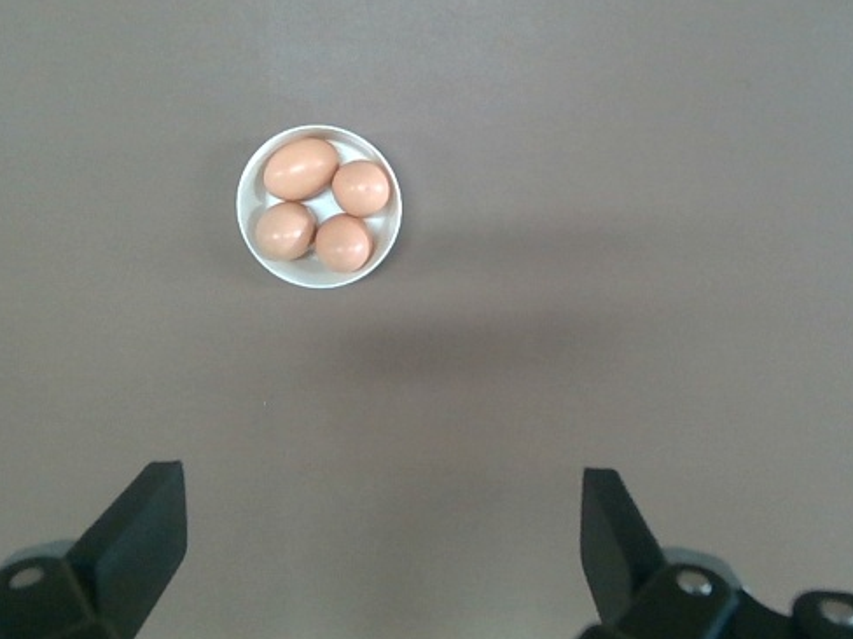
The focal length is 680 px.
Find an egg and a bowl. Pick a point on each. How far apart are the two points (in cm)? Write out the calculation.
Egg: pixel (299, 171), depth ~ 49.2 cm
Bowl: pixel (308, 273), depth ~ 50.6 cm
Difference in the image plane ~ 7.5 cm
Depth difference = 50.6 - 49.2 = 1.4 cm
Total distance = sqrt(difference in the image plane**2 + depth difference**2) = sqrt(7.5**2 + 1.4**2) = 7.6 cm
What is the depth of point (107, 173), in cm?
52.7
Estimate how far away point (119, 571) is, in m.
0.118
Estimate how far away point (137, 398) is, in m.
0.559
